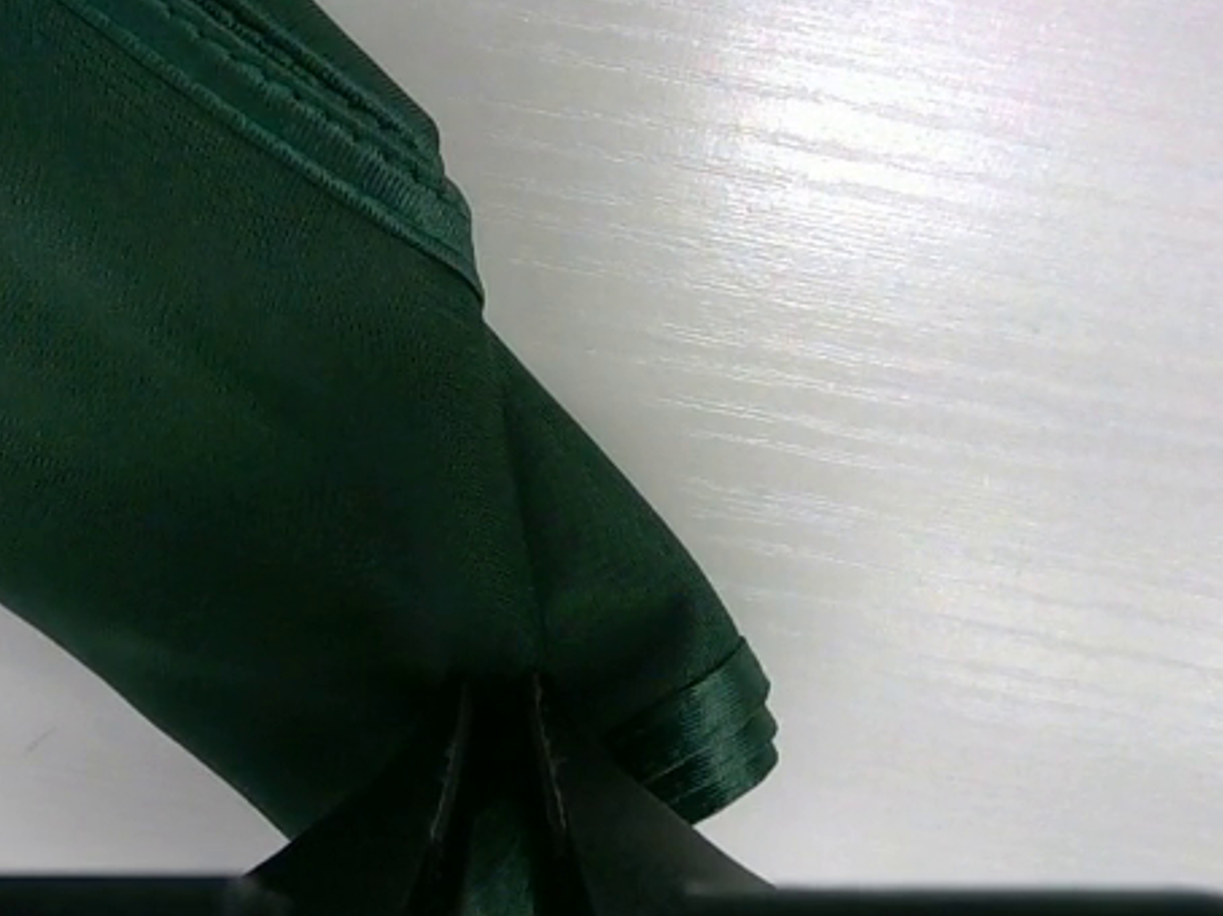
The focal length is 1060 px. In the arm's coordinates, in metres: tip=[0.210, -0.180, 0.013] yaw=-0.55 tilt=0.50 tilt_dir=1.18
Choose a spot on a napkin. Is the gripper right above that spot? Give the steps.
Napkin: at (87, 330)
Where the gripper would land: (499, 689)
Error right in the picture ≈ -0.049 m
Error up in the picture ≈ 0.052 m
Picture right, in the arm's axes = (cos(yaw), sin(yaw)) = (cos(-0.55), sin(-0.55)) = (0.853, -0.523)
Picture up, in the arm's axes = (-sin(yaw), cos(yaw)) = (0.523, 0.853)
Move = error right × picture right + error up × picture up = -0.049 × (0.853, -0.523) + 0.052 × (0.523, 0.853) = (-0.015, 0.070) m
New position = tip + move = (0.210, -0.180) + (-0.015, 0.070) = (0.195, -0.110) m
Distance to move = √((-0.015)² + 0.070²) = 0.072 m
Lined up (within 0.02 m)? 0.072 ≥ 0.02, so no
